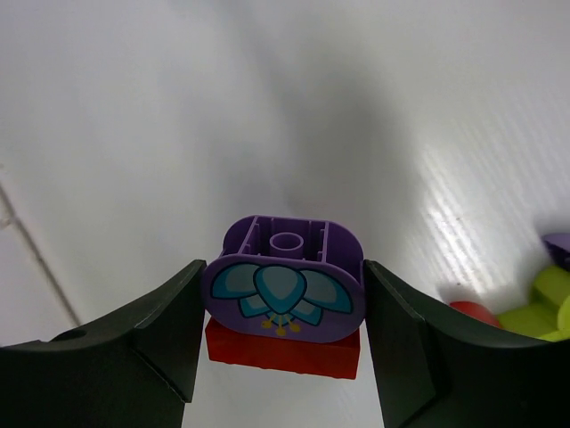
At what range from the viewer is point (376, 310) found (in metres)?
0.122

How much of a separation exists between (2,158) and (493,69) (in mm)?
326

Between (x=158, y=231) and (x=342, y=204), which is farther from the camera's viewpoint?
(x=158, y=231)

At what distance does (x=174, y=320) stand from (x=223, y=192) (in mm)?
127

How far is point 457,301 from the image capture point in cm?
19.5

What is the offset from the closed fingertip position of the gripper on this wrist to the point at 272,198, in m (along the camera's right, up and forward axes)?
(-0.009, 0.034, 0.062)

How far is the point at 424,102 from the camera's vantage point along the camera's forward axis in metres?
0.183

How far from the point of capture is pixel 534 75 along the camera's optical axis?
170mm

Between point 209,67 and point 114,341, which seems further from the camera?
point 209,67

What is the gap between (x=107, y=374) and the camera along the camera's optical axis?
0.064m

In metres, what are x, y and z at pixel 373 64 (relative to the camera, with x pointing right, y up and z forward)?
(0.044, 0.082, 0.186)

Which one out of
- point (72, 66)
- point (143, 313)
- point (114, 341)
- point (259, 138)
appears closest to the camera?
point (114, 341)

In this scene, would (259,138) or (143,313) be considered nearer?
(143,313)

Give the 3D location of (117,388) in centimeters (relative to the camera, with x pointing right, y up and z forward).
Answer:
(-3.4, -3.3, 6.8)

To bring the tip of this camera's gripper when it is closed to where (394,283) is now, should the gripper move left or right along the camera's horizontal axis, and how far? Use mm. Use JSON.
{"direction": "right", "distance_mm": 36}

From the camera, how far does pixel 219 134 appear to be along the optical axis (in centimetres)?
21.3

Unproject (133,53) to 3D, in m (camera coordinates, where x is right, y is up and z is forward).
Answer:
(-0.100, 0.104, 0.218)

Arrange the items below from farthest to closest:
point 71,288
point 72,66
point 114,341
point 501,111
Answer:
point 71,288 > point 72,66 > point 501,111 > point 114,341

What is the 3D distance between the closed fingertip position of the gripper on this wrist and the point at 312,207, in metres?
0.065

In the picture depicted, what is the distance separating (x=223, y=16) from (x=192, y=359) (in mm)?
184

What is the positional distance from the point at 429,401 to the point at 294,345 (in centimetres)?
6.3

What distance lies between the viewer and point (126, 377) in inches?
2.81

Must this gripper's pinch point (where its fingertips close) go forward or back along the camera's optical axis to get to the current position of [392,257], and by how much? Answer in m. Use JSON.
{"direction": "forward", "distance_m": 0.051}

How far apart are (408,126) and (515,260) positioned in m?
0.091

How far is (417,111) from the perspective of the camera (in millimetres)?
185

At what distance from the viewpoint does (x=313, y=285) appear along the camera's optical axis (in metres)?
0.119

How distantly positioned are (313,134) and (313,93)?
0.074 feet
